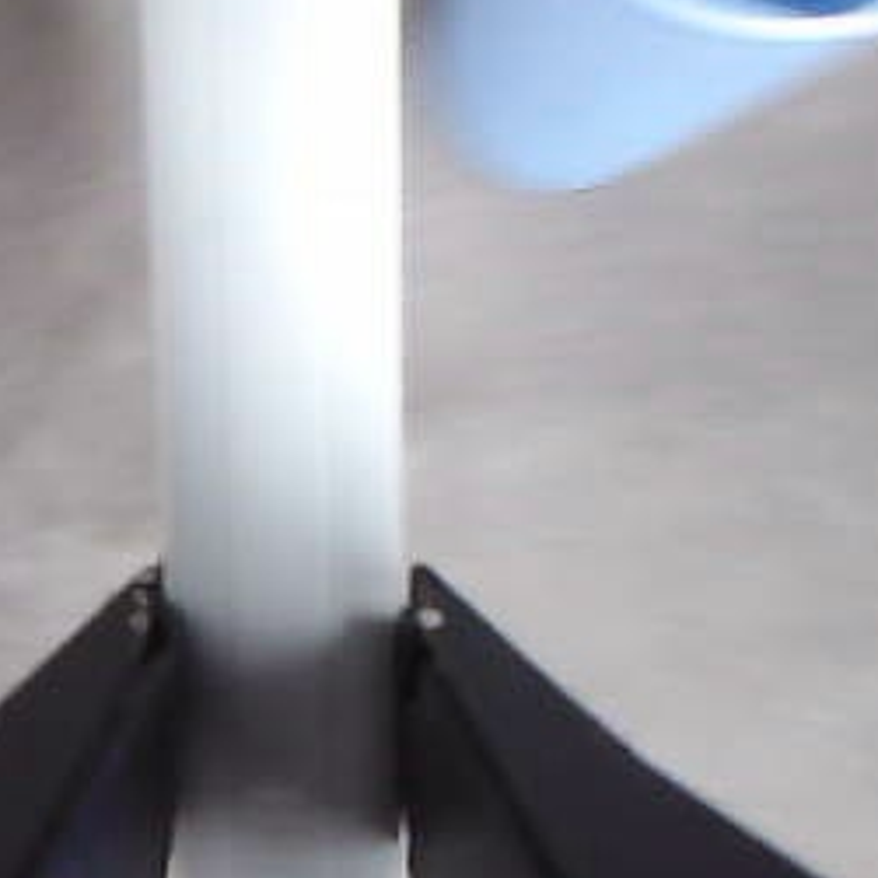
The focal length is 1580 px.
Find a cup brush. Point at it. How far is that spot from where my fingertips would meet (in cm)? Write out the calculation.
Where the fingertips would meet: pixel (284, 624), depth ~ 13.3 cm
Cup brush: pixel (260, 89), depth ~ 11.0 cm
Ahead = object depth - fingertip depth = 11.0 - 13.3 = -2.3 cm
Right of the fingertips ~ -0.2 cm
Down from the fingertips ~ -4.2 cm
Straight-line distance = sqrt(ahead**2 + right**2 + down**2) = sqrt((-2.3)**2 + (-0.2)**2 + (-4.2)**2) = 4.8 cm
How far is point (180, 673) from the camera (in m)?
0.119
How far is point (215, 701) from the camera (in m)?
0.117
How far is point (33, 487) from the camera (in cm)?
31.0
